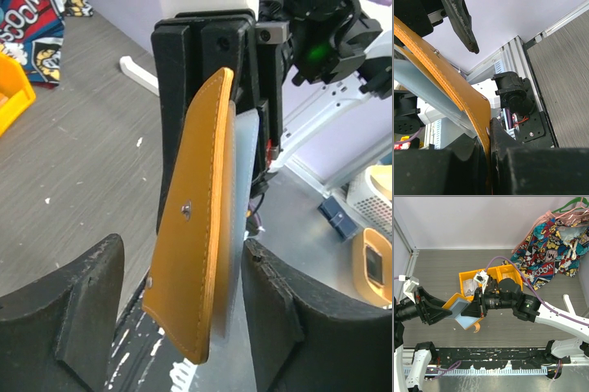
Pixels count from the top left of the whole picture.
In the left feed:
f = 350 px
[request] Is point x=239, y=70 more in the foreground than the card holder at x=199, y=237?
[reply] no
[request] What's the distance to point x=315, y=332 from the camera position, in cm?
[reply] 6.1cm
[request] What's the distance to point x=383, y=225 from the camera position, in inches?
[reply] 38.0in
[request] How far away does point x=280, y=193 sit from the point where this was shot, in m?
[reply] 0.853m
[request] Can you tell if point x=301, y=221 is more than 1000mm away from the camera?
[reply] no
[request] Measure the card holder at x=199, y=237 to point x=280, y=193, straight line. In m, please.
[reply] 0.757m
